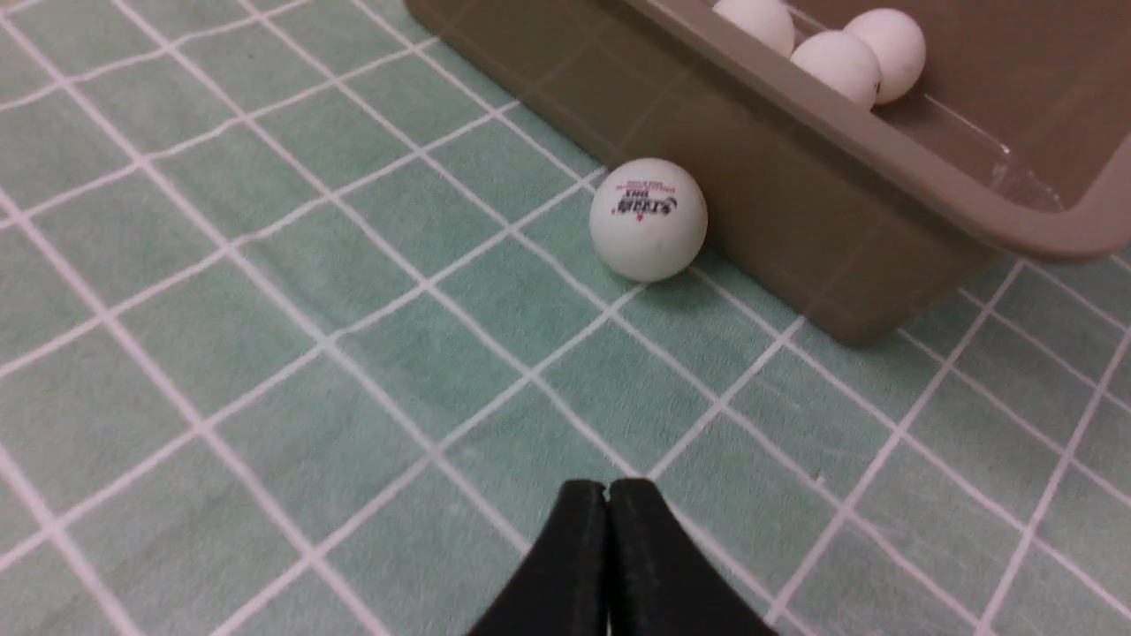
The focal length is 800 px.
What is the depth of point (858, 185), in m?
0.23
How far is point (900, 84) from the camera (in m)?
0.36
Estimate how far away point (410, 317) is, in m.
0.26
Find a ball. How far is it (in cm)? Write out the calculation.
Location: (649, 206)
Opposite edges: (629, 163), (667, 277)
Apparent size = √((667 − 629)² + (277 − 163)²) = 120 px
Actual size ≈ 4.0 cm
Distance from the camera = focal length × actual size ÷ apparent size = 800 × 4.0 ÷ 120 = 26.7 cm
